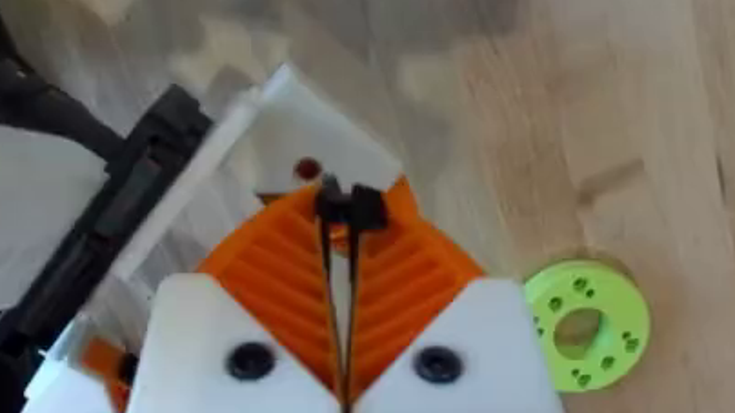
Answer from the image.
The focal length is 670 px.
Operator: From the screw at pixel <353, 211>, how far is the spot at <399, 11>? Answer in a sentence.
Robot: The direct distance between the screw at pixel <353, 211> and the spot at <399, 11> works out to 0.23 m.
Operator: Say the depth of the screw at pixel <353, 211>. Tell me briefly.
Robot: The screw at pixel <353, 211> sits 0.19 m from the camera.
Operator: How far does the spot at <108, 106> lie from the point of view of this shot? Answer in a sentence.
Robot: From the viewpoint of this photo, the spot at <108, 106> is 0.38 m away.
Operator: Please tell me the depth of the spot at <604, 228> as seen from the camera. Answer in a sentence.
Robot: From where the picture was taken, the spot at <604, 228> is about 0.43 m away.
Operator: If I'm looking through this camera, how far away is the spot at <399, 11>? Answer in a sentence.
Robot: From the lens, the spot at <399, 11> is about 0.38 m away.
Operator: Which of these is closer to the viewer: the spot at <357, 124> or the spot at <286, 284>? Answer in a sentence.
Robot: From the camera's viewpoint, the closer of the spot at <357, 124> and the spot at <286, 284> is the spot at <286, 284>.
